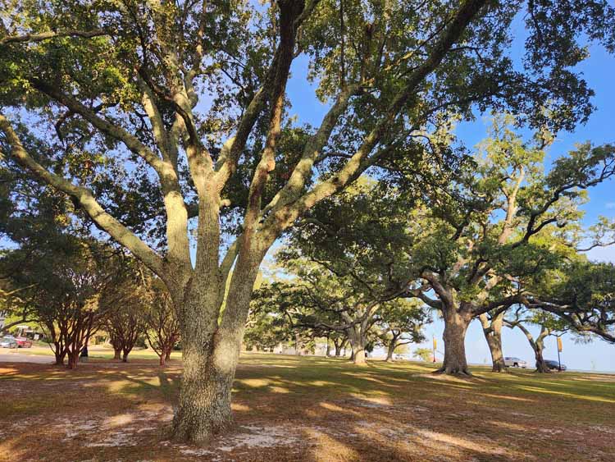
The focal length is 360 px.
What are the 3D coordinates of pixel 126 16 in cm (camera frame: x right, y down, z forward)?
(-336, -397, 668)

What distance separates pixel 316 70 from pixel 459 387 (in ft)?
45.4

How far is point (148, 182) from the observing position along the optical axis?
12.0 meters

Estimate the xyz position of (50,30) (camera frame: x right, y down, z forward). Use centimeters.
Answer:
(-536, -417, 750)

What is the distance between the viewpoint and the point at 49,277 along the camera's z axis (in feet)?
53.4

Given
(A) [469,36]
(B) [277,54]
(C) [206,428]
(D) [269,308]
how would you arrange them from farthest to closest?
(D) [269,308]
(A) [469,36]
(B) [277,54]
(C) [206,428]

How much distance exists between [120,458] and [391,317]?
100 ft

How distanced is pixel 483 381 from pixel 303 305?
10.8 metres

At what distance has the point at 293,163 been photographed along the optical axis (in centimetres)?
1197

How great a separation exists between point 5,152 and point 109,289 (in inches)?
410

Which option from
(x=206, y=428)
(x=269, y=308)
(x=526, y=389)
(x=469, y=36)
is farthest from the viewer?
(x=269, y=308)

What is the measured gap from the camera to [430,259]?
55.4 ft

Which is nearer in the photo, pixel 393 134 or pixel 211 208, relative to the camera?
pixel 211 208

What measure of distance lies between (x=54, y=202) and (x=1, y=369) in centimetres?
979

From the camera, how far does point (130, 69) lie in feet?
23.5

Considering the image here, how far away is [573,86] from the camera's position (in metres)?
8.23

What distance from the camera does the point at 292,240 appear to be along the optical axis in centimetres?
1487

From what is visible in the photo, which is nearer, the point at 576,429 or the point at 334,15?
the point at 576,429

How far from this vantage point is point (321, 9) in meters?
9.97

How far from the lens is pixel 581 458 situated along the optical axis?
17.9 ft

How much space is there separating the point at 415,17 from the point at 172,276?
8833mm

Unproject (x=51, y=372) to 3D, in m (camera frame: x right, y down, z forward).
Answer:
(-12.16, 6.69, 17.08)
